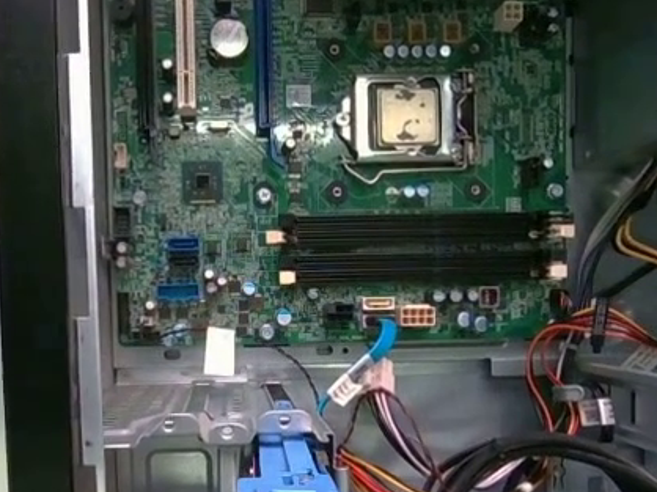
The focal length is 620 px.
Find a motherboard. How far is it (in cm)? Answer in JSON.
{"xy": [340, 126], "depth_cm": 33.0}
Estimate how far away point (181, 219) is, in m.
0.33
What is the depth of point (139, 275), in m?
0.33
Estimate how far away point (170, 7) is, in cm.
32.2
